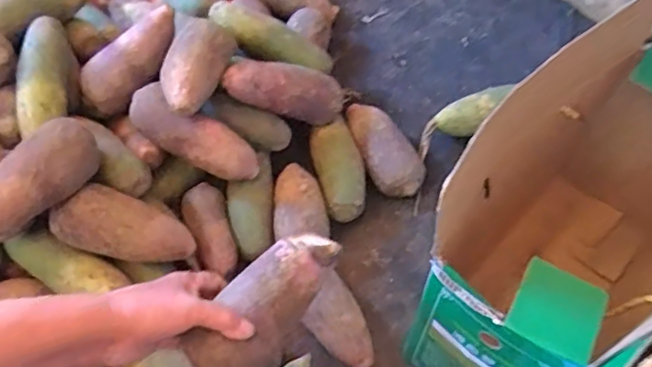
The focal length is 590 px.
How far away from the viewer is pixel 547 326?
0.45 meters

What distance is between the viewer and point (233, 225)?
0.72 m

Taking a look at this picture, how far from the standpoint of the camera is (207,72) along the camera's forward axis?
2.180ft

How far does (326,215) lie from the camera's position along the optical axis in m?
0.75

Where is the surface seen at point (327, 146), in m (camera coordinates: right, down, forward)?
(0.002, -0.049, 0.778)

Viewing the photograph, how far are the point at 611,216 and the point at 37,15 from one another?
0.77 m

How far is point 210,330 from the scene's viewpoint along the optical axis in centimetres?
45.5

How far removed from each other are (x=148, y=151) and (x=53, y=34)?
0.18m

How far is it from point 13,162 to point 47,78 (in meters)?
0.15

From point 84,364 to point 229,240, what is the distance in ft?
1.03

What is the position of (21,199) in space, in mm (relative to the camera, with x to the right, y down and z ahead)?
(-288, 15, 559)

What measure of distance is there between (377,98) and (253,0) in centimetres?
24.8

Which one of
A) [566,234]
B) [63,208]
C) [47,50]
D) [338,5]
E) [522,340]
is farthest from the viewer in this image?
[338,5]

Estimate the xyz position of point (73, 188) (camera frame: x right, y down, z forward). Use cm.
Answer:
(-26.6, 0.5, 62.3)

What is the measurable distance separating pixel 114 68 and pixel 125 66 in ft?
0.05

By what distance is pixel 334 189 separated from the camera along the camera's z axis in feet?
2.46

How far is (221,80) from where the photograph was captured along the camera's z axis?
2.307 feet

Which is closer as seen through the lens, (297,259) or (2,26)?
(297,259)

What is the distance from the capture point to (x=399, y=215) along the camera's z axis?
30.87 inches

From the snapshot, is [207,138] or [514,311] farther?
[207,138]

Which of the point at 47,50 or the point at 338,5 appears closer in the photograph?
the point at 47,50

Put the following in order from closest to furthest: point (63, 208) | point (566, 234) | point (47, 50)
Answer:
1. point (63, 208)
2. point (47, 50)
3. point (566, 234)

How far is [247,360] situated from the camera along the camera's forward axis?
468 mm
